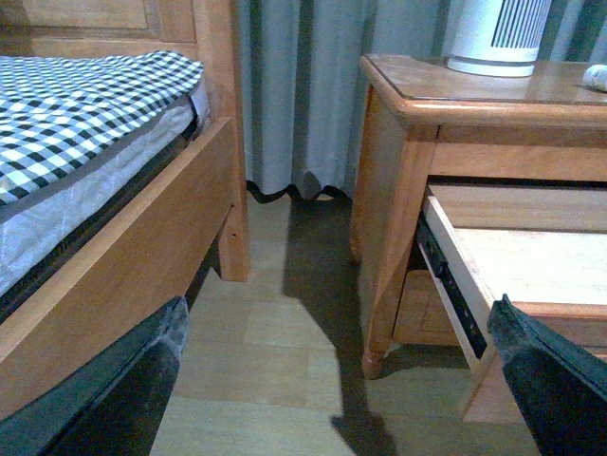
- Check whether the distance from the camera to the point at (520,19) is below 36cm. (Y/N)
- N.
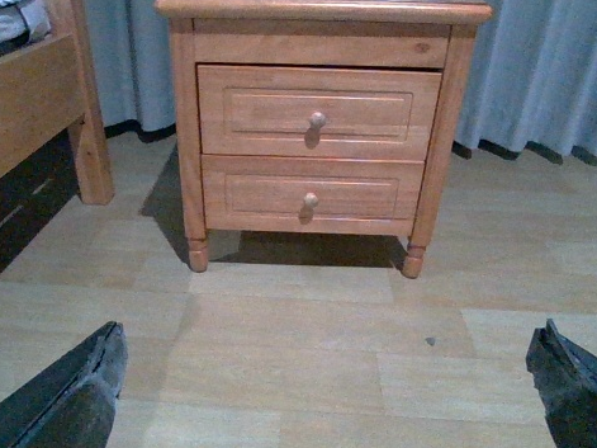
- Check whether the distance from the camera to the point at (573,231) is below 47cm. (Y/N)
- N.
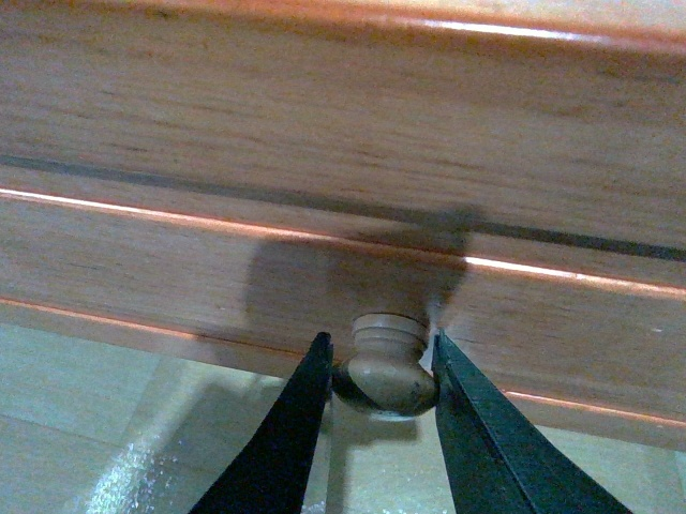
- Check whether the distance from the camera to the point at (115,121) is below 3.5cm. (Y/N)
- N.
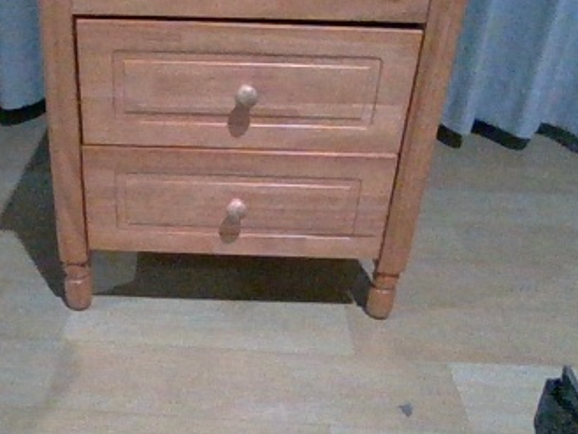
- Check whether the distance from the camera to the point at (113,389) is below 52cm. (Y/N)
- N.
